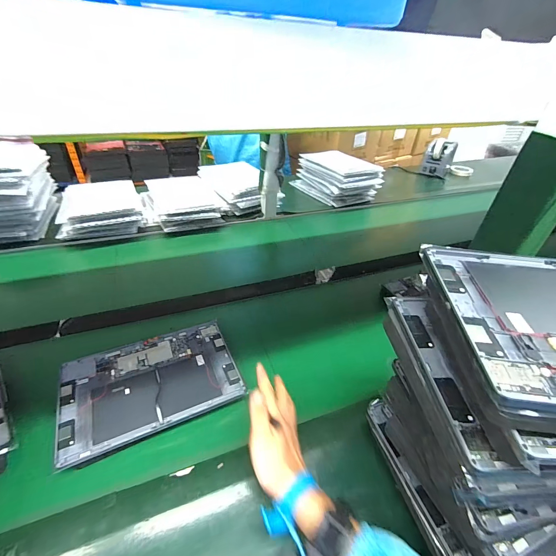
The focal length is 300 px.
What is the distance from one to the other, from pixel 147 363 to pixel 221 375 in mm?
126

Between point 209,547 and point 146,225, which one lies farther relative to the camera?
point 146,225

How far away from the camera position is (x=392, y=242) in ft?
3.766

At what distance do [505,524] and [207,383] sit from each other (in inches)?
14.83

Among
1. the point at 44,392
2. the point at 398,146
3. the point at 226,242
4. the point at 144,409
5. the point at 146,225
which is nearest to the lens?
the point at 144,409

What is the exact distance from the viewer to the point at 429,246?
0.303m

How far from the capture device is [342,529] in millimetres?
289

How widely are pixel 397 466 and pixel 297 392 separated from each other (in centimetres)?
18.4

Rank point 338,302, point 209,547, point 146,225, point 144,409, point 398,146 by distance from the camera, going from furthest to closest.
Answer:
point 398,146
point 146,225
point 338,302
point 144,409
point 209,547

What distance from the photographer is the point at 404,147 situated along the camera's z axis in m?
1.693

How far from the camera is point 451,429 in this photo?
21.9 cm

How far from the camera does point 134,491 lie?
1.212 feet

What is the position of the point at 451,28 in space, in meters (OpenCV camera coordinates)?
(0.146, -0.210, 0.254)

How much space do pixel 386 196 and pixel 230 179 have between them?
1.067m

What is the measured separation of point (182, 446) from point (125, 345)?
0.202 metres

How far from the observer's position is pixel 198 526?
352 mm

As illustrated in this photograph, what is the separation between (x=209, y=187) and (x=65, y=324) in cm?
61.2

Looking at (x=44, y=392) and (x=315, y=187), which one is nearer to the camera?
(x=44, y=392)

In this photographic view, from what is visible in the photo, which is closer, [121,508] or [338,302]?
[121,508]

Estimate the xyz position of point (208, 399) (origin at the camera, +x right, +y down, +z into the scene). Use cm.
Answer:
(-10.6, 18.4, 45.5)

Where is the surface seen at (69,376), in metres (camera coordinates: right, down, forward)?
(-0.321, 0.152, 0.463)

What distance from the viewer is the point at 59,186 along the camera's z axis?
967 millimetres

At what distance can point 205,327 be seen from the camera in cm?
56.9
